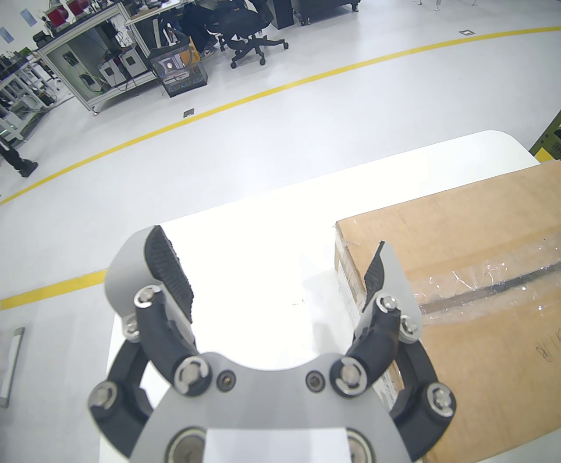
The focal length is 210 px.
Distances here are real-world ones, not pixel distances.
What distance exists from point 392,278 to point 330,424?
0.227 feet

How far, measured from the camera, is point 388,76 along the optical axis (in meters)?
1.634

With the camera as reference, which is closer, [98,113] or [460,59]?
[460,59]

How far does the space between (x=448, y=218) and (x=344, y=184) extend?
280 millimetres

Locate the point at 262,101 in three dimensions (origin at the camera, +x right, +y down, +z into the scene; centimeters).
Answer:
(-9.9, -116.8, 182.7)

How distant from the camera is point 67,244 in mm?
1530

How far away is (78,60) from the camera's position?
212.7 cm

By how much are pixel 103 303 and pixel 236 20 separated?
8.947ft

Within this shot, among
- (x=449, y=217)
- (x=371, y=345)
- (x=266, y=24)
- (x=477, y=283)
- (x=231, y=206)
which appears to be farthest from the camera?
(x=266, y=24)

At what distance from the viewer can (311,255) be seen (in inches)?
16.48

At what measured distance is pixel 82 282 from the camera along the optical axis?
132.2 centimetres

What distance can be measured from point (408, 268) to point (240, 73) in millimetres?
2677

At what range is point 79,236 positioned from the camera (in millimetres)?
1541

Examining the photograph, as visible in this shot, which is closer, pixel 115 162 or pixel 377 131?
pixel 377 131

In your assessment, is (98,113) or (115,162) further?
(98,113)

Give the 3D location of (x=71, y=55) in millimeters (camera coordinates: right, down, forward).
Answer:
(-2290, -2021, 2078)

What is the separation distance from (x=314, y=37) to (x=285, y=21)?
61.6cm

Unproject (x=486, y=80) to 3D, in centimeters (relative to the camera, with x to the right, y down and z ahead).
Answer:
(161.4, -116.6, 140.3)

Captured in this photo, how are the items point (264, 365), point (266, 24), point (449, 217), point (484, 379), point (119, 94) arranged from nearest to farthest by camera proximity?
point (484, 379) → point (449, 217) → point (264, 365) → point (266, 24) → point (119, 94)

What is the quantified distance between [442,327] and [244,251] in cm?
35.4

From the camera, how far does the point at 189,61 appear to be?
2.071 metres

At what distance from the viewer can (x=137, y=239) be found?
0.097 metres

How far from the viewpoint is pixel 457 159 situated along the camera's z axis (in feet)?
1.464
